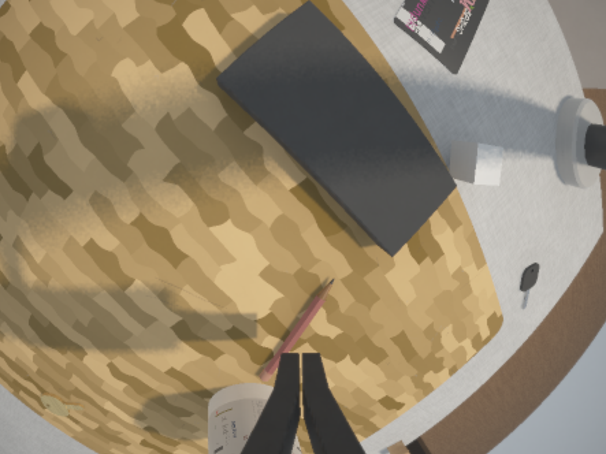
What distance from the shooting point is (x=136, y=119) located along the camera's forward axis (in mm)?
125

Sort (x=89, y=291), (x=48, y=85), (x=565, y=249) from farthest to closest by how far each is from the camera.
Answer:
(x=565, y=249), (x=89, y=291), (x=48, y=85)

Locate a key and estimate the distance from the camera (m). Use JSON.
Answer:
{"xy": [59, 405], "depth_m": 0.155}

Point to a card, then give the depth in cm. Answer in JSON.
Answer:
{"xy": [443, 14], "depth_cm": 14.1}

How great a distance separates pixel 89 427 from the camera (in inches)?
6.76

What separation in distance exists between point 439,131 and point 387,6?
83mm

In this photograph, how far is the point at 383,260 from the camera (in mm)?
180

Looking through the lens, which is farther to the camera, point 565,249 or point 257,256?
point 565,249

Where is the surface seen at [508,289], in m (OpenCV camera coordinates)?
(0.192, 0.057, 0.228)

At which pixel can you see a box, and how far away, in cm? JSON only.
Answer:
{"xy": [341, 125], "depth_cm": 12.9}

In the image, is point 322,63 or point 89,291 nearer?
point 322,63

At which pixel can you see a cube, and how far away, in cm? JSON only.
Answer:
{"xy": [398, 451], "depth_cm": 25.7}

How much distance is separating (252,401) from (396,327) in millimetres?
114

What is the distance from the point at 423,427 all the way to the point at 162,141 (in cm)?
37.3

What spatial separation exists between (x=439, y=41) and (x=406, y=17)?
0.087 ft

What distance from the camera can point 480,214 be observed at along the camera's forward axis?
0.192 m

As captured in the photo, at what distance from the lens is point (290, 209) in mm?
157

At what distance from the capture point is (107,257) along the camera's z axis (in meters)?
0.140

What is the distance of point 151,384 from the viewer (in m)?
0.171

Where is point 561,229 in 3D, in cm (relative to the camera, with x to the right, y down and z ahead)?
(27.1, 0.0, 22.9)

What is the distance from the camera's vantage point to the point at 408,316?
20.1 cm

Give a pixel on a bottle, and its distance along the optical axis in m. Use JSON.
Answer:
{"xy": [233, 431], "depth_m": 0.147}

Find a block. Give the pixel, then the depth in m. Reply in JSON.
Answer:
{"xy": [476, 163], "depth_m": 0.148}
